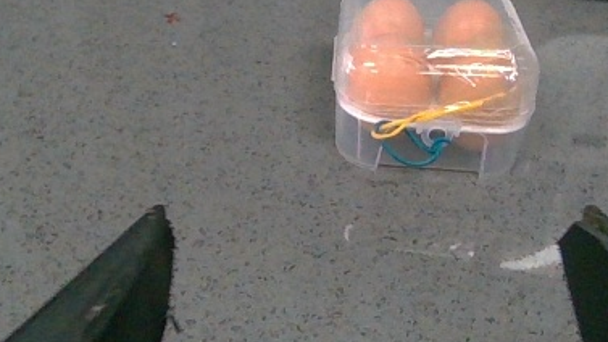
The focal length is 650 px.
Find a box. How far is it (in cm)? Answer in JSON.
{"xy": [433, 63], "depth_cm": 31.5}
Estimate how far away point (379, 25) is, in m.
0.345
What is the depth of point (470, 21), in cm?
34.8
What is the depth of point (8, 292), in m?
0.253
